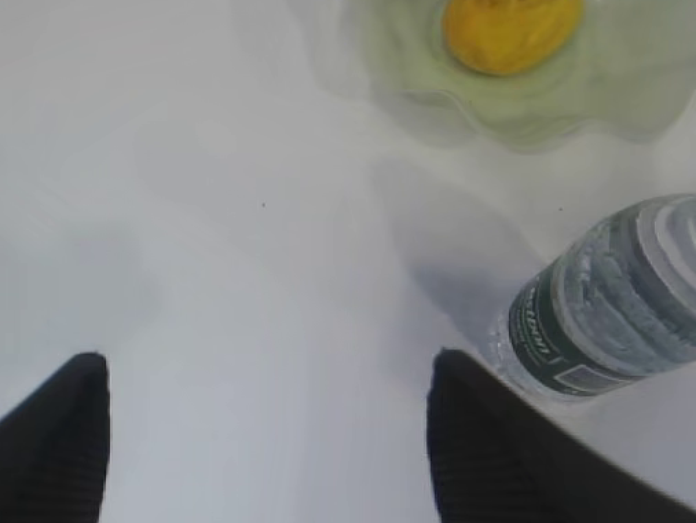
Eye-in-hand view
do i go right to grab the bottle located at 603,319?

Yes

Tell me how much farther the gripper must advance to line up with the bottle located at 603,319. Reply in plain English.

Looking down the gripper's axis, the fingertips are behind the bottle located at 603,319 by 5 in.

